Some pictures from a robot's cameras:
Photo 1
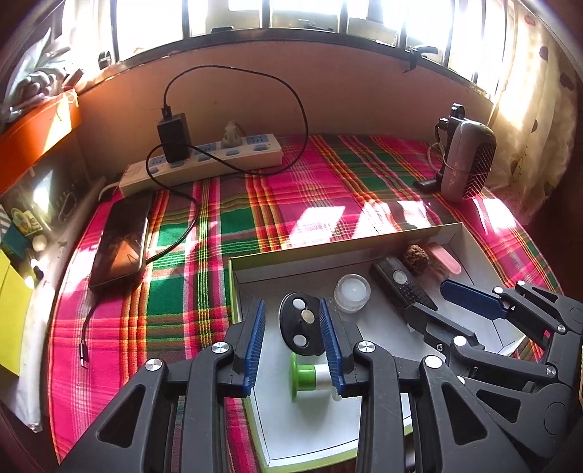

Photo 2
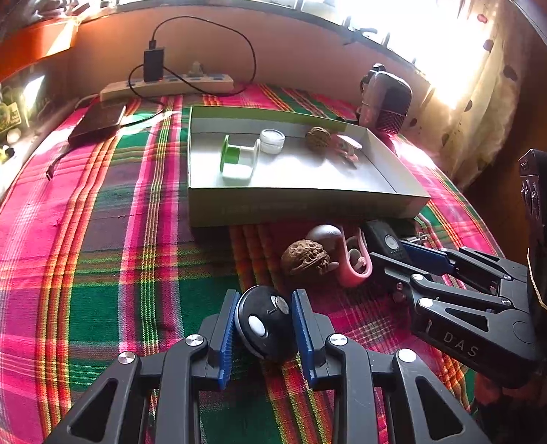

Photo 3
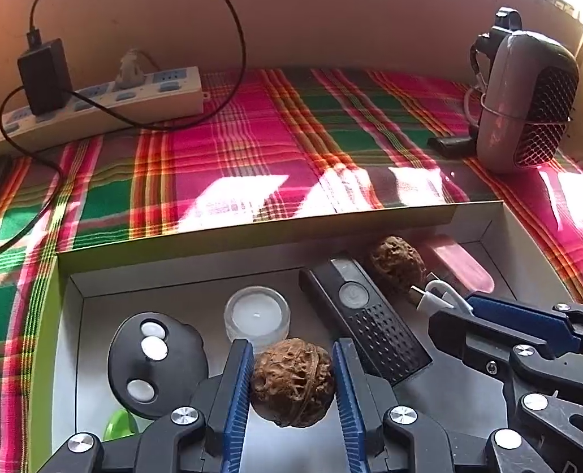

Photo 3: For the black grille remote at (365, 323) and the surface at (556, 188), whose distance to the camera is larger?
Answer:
surface at (556, 188)
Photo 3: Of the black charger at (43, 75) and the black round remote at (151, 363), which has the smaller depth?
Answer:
black round remote
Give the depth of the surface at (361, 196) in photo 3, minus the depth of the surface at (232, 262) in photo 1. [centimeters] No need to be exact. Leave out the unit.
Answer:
7
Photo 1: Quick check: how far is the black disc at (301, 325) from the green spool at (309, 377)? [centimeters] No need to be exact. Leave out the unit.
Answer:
4
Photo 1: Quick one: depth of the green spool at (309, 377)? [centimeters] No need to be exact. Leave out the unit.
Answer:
11
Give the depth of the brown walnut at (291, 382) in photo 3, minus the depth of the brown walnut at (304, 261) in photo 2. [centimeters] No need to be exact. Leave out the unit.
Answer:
-3
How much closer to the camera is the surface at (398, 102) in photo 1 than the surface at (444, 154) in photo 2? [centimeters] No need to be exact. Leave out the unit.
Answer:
27
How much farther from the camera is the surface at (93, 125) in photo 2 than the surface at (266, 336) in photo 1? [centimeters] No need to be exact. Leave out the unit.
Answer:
5
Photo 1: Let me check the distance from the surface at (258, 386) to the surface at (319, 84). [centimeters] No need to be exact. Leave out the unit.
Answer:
45
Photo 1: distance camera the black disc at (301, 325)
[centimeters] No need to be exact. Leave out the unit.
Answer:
14
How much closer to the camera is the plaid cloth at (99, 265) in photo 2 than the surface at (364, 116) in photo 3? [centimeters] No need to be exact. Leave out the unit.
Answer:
20
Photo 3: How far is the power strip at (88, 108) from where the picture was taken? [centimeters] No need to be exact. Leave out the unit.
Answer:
26
